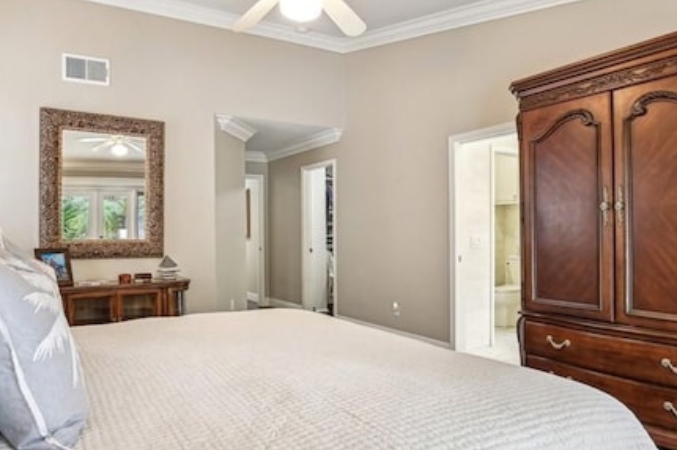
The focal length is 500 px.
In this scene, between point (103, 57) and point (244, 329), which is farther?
point (103, 57)

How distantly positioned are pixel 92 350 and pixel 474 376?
123cm

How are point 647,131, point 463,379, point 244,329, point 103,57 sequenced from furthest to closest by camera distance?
point 103,57 > point 647,131 > point 244,329 > point 463,379

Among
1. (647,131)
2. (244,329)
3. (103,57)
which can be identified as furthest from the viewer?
(103,57)

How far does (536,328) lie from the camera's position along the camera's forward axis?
3041 millimetres

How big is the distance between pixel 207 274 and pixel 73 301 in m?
1.09

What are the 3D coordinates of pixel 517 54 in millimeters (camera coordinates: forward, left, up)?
(3858, -1328, 1279)

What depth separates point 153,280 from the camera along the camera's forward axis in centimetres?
369

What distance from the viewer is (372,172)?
4.90m

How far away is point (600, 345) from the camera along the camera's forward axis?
2.73 metres

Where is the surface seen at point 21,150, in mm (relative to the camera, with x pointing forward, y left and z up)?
(3375, 2244, 529)

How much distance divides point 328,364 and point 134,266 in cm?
284

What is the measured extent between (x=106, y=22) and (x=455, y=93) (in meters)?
2.82

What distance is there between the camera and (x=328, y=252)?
6865mm

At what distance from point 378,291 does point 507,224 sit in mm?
2343

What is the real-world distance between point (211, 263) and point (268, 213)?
3173 millimetres

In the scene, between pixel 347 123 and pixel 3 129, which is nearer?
pixel 3 129

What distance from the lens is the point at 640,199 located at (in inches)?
103

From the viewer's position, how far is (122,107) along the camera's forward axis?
3.78m

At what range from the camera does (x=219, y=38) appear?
424 centimetres

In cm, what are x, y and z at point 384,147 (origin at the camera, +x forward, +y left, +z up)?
(477, -43, 74)

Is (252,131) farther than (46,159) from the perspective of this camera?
Yes

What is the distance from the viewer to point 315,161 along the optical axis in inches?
227
